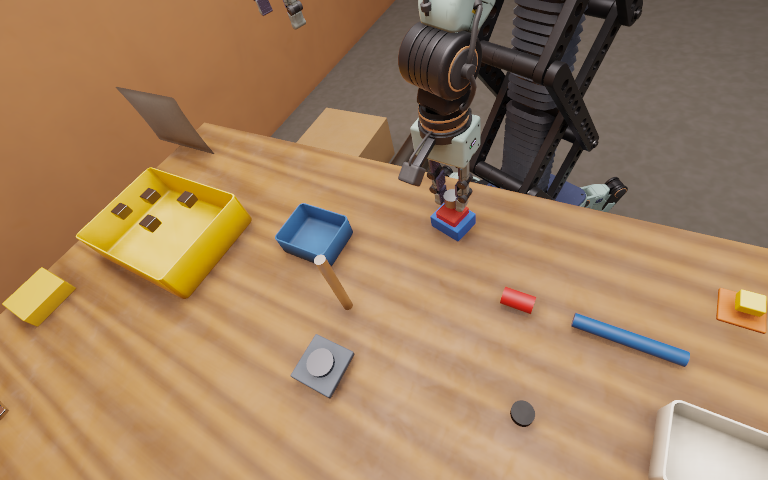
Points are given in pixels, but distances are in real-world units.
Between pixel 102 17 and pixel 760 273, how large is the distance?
209.7cm

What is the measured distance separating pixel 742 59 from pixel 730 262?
2240 mm

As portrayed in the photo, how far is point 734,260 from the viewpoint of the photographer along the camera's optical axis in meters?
0.531

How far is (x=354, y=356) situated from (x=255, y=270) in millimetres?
261

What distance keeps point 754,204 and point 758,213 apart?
0.046 m

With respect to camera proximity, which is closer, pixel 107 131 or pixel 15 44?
pixel 15 44

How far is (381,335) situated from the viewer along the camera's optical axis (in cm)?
56.9

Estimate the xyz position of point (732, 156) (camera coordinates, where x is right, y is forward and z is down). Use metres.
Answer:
(1.526, 1.645, -0.366)

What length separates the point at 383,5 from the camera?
307.9 cm

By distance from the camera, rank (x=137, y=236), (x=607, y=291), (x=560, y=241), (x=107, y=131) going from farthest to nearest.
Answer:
1. (x=107, y=131)
2. (x=137, y=236)
3. (x=560, y=241)
4. (x=607, y=291)

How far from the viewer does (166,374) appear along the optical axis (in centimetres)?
60.2

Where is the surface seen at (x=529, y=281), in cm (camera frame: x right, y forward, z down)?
(22.2, 57.3, 6.3)

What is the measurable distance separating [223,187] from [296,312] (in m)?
0.393

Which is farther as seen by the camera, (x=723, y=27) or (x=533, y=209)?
(x=723, y=27)

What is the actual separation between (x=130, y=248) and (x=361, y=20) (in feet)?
8.946

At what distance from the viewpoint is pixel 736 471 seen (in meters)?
0.400

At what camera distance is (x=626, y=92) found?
6.580 ft

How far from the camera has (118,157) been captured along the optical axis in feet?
5.471

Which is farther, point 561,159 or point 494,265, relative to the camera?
point 561,159

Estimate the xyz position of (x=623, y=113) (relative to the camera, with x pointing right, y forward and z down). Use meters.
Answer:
(1.225, 1.921, -0.647)

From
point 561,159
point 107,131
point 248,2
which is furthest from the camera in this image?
point 248,2

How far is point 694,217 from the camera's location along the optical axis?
1514 mm

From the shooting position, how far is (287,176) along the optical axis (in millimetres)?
825
